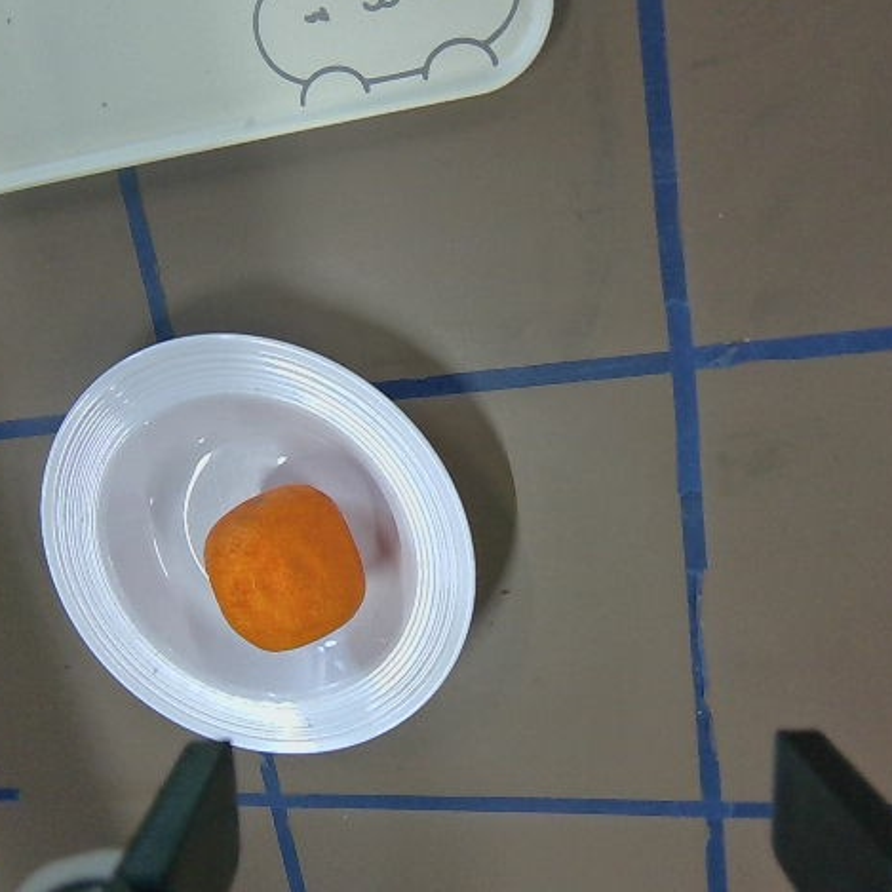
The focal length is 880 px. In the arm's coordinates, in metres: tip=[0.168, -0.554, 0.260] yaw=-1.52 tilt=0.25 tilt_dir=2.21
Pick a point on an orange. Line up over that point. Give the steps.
Orange: pixel (284, 563)
Where the gripper would land: (578, 419)
Offset right in the image ≈ -0.124 m
Offset up in the image ≈ -0.053 m
Image right, in the arm's axes = (cos(yaw), sin(yaw)) = (cos(-1.52), sin(-1.52)) = (0.051, -0.999)
Image up, in the arm's axes = (-sin(yaw), cos(yaw)) = (0.999, 0.051)
Move = offset right × image right + offset up × image up = -0.124 × (0.051, -0.999) + (-0.053) × (0.999, 0.051) = (-0.059, 0.121) m
Target = tip + move = (0.168, -0.554) + (-0.059, 0.121) = (0.109, -0.433) m
Distance to move = √((-0.059)² + 0.121²) = 0.135 m
Lined up to begin with (within 0.02 m)? 0.135 ≥ 0.02, so no
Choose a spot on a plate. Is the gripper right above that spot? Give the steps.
Plate: pixel (208, 421)
Where the gripper would land: (578, 419)
Offset right in the image ≈ -0.175 m
Offset up in the image ≈ 0.000 m
Image right, in the arm's axes = (cos(yaw), sin(yaw)) = (cos(-1.52), sin(-1.52)) = (0.051, -0.999)
Image up, in the arm's axes = (-sin(yaw), cos(yaw)) = (0.999, 0.051)
Move = offset right × image right + offset up × image up = -0.175 × (0.051, -0.999) + 0.000 × (0.999, 0.051) = (-0.009, 0.175) m
Target = tip + move = (0.168, -0.554) + (-0.009, 0.175) = (0.159, -0.379) m
Distance to move = √((-0.009)² + 0.175²) = 0.175 m
Lined up (within 0.02 m)? 0.175 ≥ 0.02, so no
